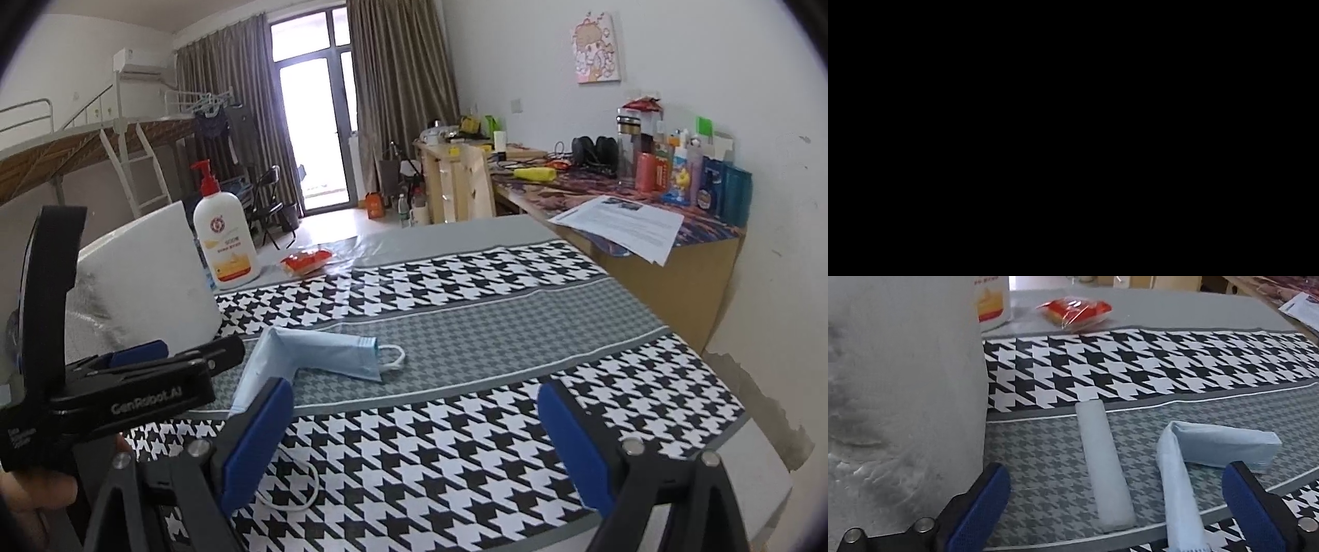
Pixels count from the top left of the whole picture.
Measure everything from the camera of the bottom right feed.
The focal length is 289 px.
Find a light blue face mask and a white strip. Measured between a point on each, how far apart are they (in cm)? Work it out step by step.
Light blue face mask: at (1177, 484), depth ≈ 14.2 cm
White strip: at (1106, 470), depth ≈ 18.2 cm
Offset across the image ≈ 3.8 cm
Depth offset = 18.2 - 14.2 = 4.0 cm
Straight-line distance = √(offset across the image² + depth offset²) = √(3.8² + 4.0²) = 5.5 cm
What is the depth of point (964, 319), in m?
0.157
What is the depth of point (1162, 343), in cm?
33.3
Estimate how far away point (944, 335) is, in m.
0.119
